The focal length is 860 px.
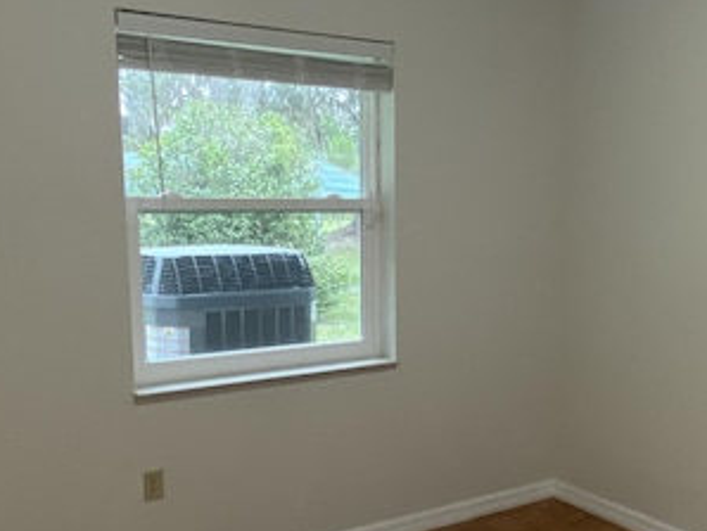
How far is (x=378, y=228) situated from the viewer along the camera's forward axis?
3.30 m

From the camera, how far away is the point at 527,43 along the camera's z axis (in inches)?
137

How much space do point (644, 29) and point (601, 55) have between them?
0.74ft

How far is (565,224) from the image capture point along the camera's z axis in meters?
3.64

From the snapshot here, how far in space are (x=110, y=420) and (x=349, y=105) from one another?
141cm

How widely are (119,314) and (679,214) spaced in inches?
79.2

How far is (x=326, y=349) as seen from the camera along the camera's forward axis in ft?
10.6

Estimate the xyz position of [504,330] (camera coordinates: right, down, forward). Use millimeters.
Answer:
(630, 274, 3531)

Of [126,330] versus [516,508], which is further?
[516,508]

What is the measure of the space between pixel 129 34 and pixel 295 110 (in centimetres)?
64

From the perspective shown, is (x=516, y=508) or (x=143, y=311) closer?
(x=143, y=311)

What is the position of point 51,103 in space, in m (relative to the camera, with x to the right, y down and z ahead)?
(-0.88, -0.47, 2.60)

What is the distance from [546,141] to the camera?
11.7 ft

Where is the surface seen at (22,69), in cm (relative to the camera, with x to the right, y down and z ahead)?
(-94, -56, 256)

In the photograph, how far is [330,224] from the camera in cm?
323

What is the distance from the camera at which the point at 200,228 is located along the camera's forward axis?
117 inches

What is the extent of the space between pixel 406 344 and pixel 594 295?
0.85 meters

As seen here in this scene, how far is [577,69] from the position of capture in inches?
140

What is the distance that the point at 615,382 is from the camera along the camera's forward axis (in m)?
3.45

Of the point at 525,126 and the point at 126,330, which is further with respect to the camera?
the point at 525,126

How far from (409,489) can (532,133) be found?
153cm
